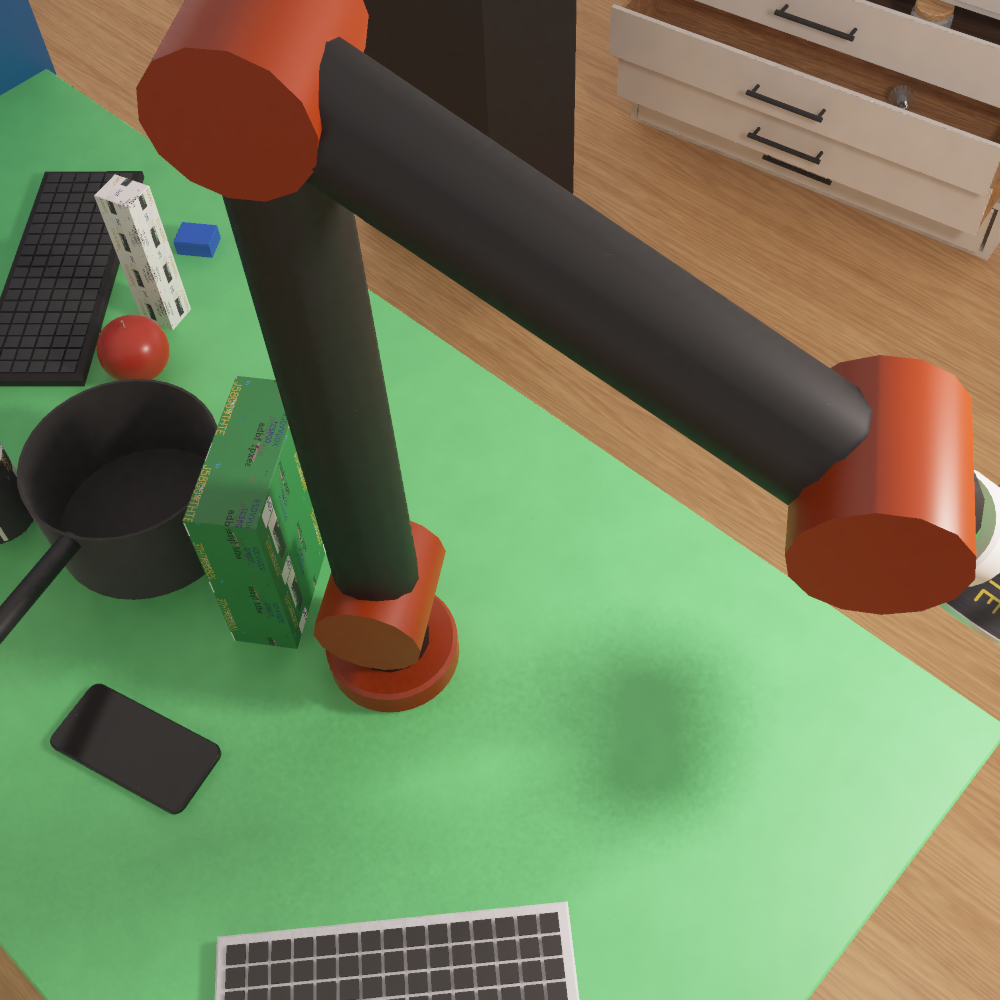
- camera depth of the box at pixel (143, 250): 1.38m.
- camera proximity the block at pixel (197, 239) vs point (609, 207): The block at pixel (197, 239).
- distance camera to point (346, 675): 1.18m.
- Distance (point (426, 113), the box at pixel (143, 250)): 0.82m.
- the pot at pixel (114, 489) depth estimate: 1.35m.
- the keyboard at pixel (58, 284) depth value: 1.52m.
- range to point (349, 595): 1.08m.
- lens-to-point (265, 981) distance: 1.04m.
